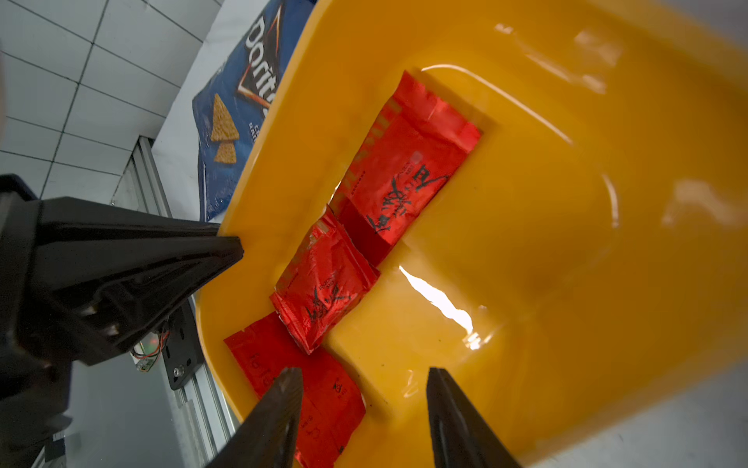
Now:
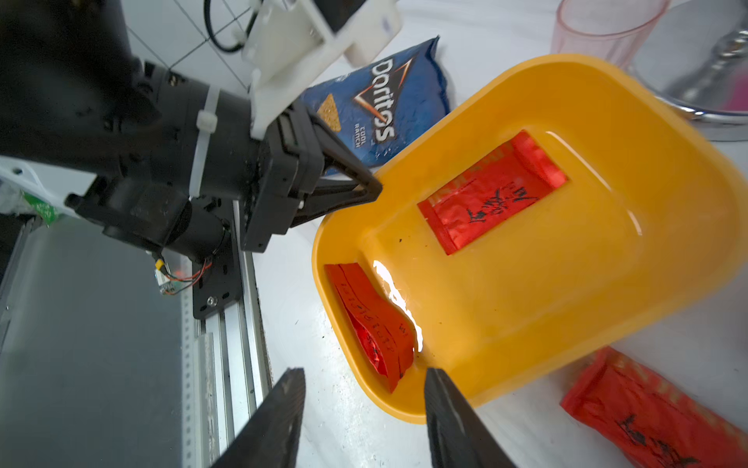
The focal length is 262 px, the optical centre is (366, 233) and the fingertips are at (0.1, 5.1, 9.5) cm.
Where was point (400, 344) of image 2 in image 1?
[333, 411]
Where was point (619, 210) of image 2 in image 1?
[579, 158]
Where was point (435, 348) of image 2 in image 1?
[386, 394]
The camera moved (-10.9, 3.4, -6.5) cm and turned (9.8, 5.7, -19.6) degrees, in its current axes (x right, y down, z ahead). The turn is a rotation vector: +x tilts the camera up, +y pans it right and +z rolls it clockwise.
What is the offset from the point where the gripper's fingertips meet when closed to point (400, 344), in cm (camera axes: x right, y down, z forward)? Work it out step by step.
Same point in image 1: (333, 411)
Lens distortion: small
With the camera's turn undone = (333, 411) rotated by (-9.8, -5.7, 19.6) degrees = (222, 461)
Shift in x = 222 - 400 = -178 px
Pixels from centre = 222 - 366 = -144 px
Depth = (focal length · move right - pixels from centre · move ahead) / shift = (262 · (-10.9) - (-144) · (-6.5)) / (-178) = (-2855.8 - 936) / (-178) = -3791.8 / (-178) = 21.3 cm
Right of the camera ≈ 2.8 cm
Down from the camera ≈ 8.4 cm
From the fingertips = (right, down, depth) - fingertips = (2.8, 8.4, 21.3) - (0.1, 5.1, 9.5) = (2.7, 3.3, 11.8) cm
Between the fingers? no
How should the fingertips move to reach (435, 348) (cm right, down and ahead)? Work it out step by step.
Same point in image 1: (386, 394)
Lens distortion: small
With the camera's turn undone = (386, 394) rotated by (-9.8, -5.7, 19.6) degrees = (290, 457)
Shift in x = 290 - 435 = -145 px
Pixels from centre = 290 - 366 = -76 px
Depth = (focal length · move right - pixels from centre · move ahead) / shift = (262 · (-10.9) - (-76) · (-6.5)) / (-145) = (-2855.8 - 494) / (-145) = -3349.8 / (-145) = 23.1 cm
Right of the camera ≈ 6.1 cm
Down from the camera ≈ 9.4 cm
From the fingertips = (right, down, depth) - fingertips = (6.1, 9.4, 23.1) - (0.1, 5.1, 9.5) = (6.0, 4.3, 13.6) cm
Between the fingers? no
